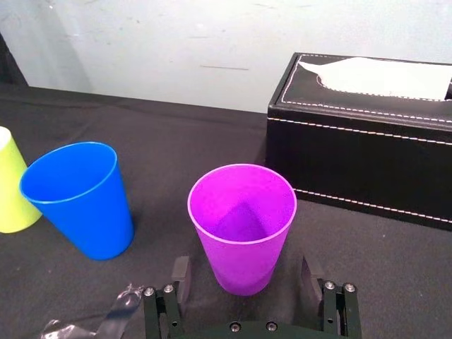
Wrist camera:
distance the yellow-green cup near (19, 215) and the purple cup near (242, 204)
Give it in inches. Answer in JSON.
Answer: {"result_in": 8.0}
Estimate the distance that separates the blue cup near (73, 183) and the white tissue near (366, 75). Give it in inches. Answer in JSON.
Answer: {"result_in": 10.3}
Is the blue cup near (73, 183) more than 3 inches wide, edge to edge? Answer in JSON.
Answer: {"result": false}
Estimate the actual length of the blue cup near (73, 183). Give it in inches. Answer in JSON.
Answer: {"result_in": 3.6}
